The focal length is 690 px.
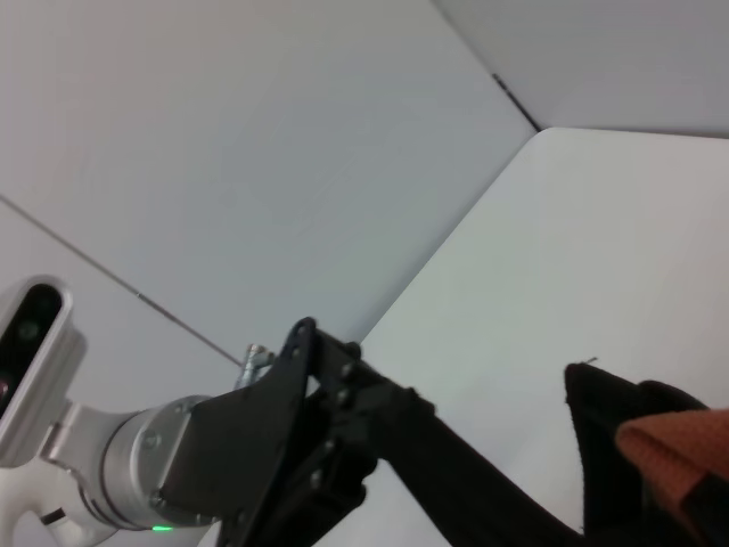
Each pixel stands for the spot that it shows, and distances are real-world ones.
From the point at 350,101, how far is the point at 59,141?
27.3 centimetres

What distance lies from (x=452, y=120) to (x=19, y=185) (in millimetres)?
428

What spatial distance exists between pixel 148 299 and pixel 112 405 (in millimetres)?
112

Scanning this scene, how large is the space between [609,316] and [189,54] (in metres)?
0.43

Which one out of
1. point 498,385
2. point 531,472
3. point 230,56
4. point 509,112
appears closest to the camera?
point 531,472

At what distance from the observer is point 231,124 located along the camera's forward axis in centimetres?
66.0

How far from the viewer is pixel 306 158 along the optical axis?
2.286 feet

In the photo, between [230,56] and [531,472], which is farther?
[230,56]

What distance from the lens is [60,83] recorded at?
59.5 centimetres

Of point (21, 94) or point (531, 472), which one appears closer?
point (531, 472)

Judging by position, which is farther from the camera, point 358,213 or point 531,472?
point 358,213

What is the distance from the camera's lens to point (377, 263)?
2.482 feet

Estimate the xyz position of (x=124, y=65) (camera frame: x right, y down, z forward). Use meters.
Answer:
(-0.217, -0.184, 0.610)

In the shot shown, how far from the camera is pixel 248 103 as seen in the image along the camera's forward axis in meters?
0.66

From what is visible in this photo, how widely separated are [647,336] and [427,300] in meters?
0.26

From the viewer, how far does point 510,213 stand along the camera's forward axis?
26.84 inches

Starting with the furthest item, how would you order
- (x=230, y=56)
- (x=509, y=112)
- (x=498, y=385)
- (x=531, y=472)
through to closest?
(x=509, y=112)
(x=230, y=56)
(x=498, y=385)
(x=531, y=472)

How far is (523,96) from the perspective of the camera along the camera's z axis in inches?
28.96

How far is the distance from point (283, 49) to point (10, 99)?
0.24 metres

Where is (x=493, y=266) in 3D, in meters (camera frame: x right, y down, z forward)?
(0.113, -0.009, 0.644)

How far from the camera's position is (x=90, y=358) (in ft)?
2.17

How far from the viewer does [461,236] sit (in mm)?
721

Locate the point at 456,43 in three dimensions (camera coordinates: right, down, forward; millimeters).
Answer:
(88, -244, 730)
